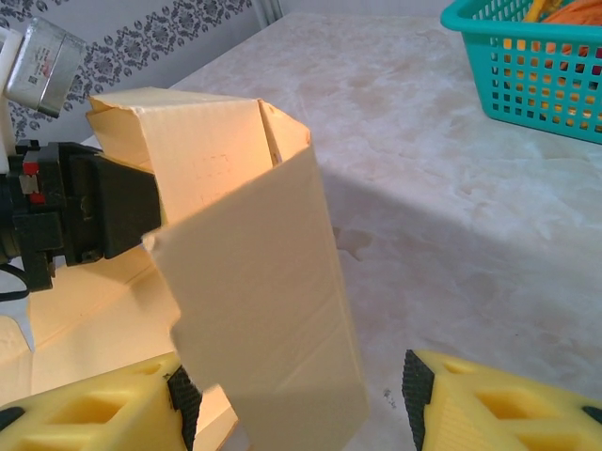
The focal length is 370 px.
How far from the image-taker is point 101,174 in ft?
0.667

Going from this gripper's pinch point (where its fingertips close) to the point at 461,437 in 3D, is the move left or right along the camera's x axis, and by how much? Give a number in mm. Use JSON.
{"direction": "right", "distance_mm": 27}

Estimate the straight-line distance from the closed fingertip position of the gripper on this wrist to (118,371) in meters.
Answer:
0.043

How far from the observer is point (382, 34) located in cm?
57.7

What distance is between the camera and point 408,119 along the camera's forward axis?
404 mm

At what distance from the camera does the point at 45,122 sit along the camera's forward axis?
23.69 inches

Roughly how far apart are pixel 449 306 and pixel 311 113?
1.017 feet

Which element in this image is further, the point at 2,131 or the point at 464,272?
the point at 464,272

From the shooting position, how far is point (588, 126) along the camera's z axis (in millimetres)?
297

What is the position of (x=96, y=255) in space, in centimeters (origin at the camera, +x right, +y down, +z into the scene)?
(-12.1, 1.5, 21.7)

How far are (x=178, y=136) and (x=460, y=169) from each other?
28.9cm

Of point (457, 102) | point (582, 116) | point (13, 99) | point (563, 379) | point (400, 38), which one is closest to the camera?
point (13, 99)

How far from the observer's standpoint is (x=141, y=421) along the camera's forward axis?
6.2 centimetres

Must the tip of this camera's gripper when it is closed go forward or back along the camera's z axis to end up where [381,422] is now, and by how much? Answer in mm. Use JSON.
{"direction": "forward", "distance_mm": 118}

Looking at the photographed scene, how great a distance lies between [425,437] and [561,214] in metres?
0.260

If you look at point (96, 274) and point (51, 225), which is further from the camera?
point (96, 274)

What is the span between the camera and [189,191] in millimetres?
111

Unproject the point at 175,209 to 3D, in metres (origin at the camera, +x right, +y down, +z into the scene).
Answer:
(-0.037, -0.006, 0.110)

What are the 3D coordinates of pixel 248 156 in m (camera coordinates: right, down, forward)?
(-0.017, -0.023, 0.118)

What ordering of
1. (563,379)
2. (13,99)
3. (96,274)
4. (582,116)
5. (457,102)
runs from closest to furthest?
(13,99) → (563,379) → (96,274) → (582,116) → (457,102)

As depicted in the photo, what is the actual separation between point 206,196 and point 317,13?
740mm

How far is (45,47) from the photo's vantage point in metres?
0.178

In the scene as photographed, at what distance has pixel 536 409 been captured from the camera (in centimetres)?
6.5

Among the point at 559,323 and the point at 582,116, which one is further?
the point at 582,116

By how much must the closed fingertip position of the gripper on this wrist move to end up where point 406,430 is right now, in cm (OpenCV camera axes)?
(5.8, 7.7, 11.1)

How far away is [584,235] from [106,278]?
0.336m

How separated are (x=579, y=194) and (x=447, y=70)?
0.795 feet
